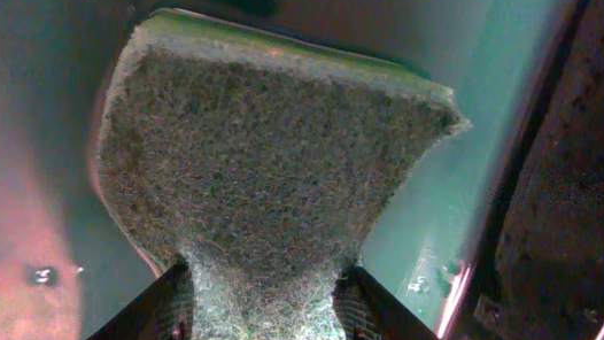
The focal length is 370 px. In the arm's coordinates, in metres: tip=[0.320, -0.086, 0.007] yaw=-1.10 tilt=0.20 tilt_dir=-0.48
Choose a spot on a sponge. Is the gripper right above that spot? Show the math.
Sponge: at (269, 131)
Where the gripper would land: (264, 286)
Gap right in the picture: about 0.000 m
Gap up in the picture: about 0.042 m
Picture right, in the arm's axes = (cos(yaw), sin(yaw)) = (cos(-1.10), sin(-1.10)) = (0.454, -0.891)
Picture up, in the arm's axes = (-sin(yaw), cos(yaw)) = (0.891, 0.454)
Move = gap right * picture right + gap up * picture up = 0.000 * (0.454, -0.891) + 0.042 * (0.891, 0.454) = (0.037, 0.019) m
New position = tip + move = (0.320, -0.086) + (0.037, 0.019) = (0.357, -0.067) m
Distance to move = sqrt(0.037^2 + 0.019^2) = 0.042 m
Lined up (within 0.02 m)? 0.042 >= 0.02, so no
